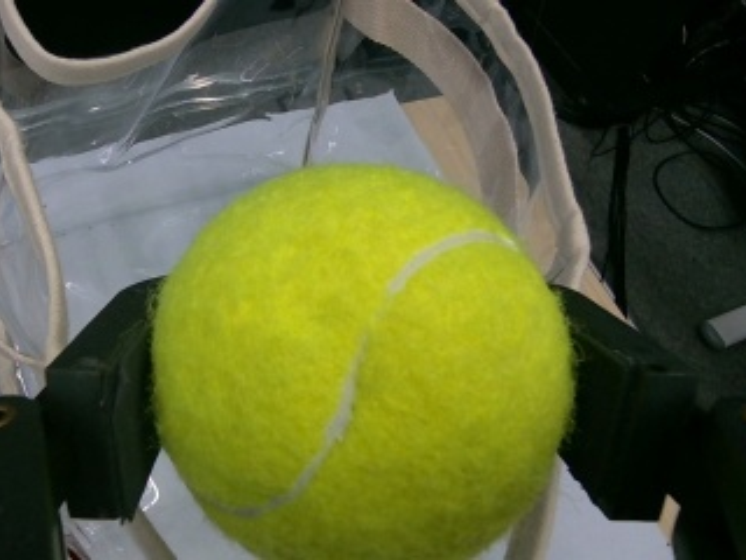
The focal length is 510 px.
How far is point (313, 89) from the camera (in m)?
0.33
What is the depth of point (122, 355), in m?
0.07
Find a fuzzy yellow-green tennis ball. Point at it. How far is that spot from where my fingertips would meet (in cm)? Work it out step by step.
Where the fingertips would meet: at (341, 318), depth ≈ 11.2 cm
Fuzzy yellow-green tennis ball: at (362, 344), depth ≈ 6.0 cm
Ahead = object depth - fingertip depth = 6.0 - 11.2 = -5.2 cm
Right of the fingertips ≈ -0.2 cm
Down from the fingertips ≈ -0.1 cm
Distance = √(ahead² + right² + down²) = √((-5.2)² + (-0.2)² + (-0.1)²) = 5.2 cm
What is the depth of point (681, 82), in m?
1.44
